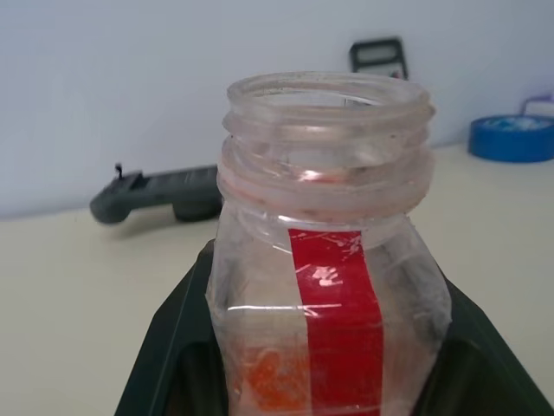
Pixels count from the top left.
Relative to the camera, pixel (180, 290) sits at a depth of 71 mm.
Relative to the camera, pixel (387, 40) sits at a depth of 527 mm.
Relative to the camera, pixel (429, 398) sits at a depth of 64 mm.
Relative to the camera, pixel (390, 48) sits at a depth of 528 mm.
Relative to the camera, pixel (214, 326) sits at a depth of 62 mm.
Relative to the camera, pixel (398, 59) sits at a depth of 528 mm.
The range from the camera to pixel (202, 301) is 67 mm.
